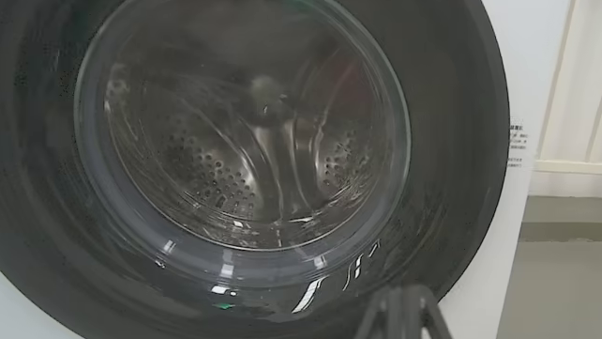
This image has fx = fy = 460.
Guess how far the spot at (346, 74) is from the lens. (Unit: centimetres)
44.5 centimetres

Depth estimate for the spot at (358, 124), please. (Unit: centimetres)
47.0 centimetres

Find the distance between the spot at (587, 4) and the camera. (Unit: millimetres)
1270 millimetres

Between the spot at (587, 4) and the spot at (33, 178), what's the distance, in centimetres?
144.6 centimetres

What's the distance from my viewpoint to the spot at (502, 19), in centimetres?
41.9 centimetres

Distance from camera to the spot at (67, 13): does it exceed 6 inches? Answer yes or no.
yes

